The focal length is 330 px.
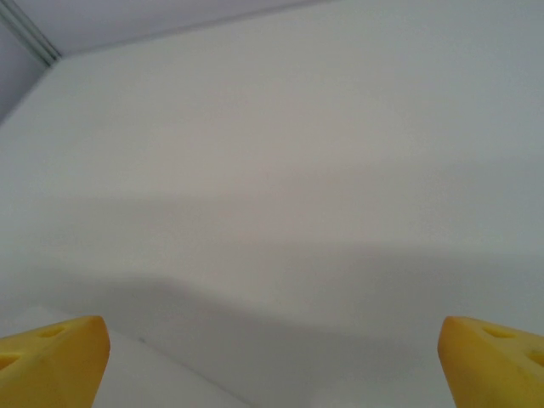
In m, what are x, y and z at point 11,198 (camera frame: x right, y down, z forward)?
(-0.359, -0.007, 0.450)

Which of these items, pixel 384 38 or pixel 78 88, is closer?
pixel 384 38

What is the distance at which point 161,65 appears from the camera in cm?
52.7

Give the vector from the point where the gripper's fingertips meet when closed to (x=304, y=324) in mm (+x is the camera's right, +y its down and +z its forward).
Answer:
(21, 50, 142)

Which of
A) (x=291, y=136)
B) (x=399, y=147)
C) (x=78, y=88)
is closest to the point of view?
(x=399, y=147)

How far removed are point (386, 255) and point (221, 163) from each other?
19.5 centimetres

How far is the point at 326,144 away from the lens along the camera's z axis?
324mm

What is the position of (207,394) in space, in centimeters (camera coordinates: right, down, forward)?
(-4.6, 13.3, 23.0)

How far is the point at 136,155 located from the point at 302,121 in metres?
0.211

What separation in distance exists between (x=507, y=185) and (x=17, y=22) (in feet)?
2.987

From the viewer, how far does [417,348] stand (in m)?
0.205

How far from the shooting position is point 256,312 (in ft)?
0.825

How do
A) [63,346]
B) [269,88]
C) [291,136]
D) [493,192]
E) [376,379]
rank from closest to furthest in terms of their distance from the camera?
1. [63,346]
2. [376,379]
3. [493,192]
4. [291,136]
5. [269,88]

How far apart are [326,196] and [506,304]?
14.7 cm

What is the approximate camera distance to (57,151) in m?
0.481

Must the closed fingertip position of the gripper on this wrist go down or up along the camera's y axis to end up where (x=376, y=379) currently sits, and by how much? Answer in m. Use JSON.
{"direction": "down", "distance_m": 0.073}

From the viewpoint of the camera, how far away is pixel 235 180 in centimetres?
33.5

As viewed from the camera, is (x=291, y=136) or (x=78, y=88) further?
(x=78, y=88)

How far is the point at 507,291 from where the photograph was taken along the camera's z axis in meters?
0.207

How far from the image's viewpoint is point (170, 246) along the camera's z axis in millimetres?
314

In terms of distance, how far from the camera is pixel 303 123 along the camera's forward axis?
349 mm

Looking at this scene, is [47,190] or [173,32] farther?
[173,32]

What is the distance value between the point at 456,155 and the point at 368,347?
0.557ft

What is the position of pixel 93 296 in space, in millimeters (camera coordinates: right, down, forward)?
(-169, 87, 310)

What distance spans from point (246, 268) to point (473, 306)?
0.164 meters

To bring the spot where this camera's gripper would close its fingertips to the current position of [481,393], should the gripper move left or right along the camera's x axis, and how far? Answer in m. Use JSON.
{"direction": "right", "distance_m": 0.048}

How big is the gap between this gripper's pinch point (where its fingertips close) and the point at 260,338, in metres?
0.159
